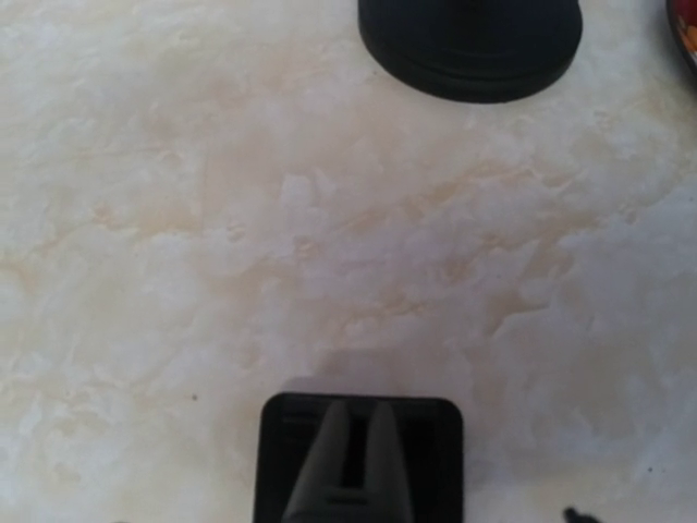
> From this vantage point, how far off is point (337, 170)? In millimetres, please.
approximately 235 mm
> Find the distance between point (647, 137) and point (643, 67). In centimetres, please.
approximately 4.5 cm
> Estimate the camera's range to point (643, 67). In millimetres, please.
approximately 252 mm
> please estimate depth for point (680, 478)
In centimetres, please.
approximately 17.8 cm
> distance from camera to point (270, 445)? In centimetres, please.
approximately 18.2 cm
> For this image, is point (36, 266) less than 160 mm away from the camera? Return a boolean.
false
